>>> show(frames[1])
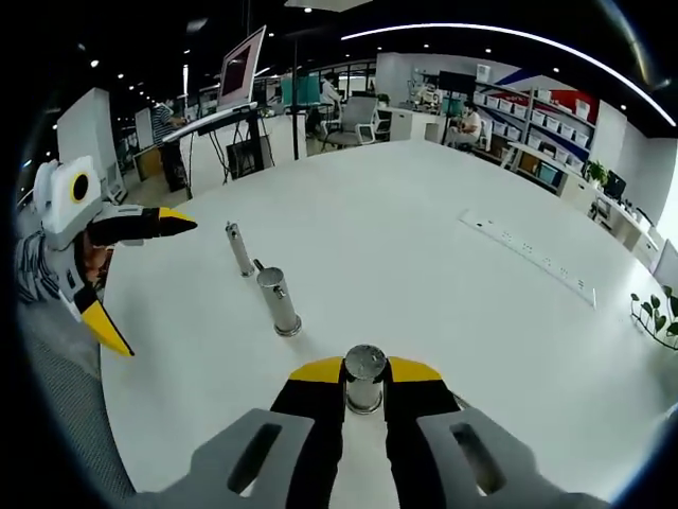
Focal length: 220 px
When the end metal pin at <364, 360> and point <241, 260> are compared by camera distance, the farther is point <241, 260>.
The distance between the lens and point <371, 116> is 2.2 m.
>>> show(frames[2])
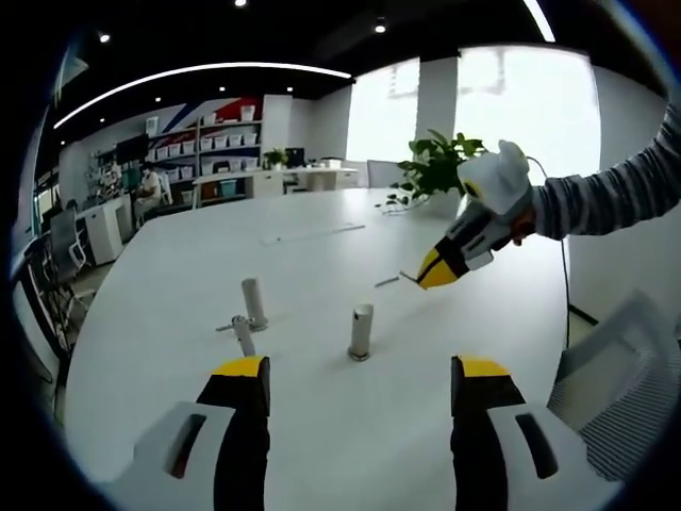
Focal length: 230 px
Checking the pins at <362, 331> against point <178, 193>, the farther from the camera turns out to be point <178, 193>.
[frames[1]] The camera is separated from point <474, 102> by 3.5 m.
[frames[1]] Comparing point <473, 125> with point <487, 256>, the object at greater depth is point <473, 125>.
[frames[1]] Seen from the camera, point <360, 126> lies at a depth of 2.1 m.
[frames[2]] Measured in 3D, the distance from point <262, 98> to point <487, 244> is 5.8 m.
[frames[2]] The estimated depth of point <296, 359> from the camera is 0.2 m.
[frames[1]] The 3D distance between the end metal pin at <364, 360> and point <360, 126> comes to 2.5 m.
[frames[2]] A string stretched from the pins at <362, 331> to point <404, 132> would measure 3.5 m.
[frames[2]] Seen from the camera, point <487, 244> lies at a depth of 0.2 m.
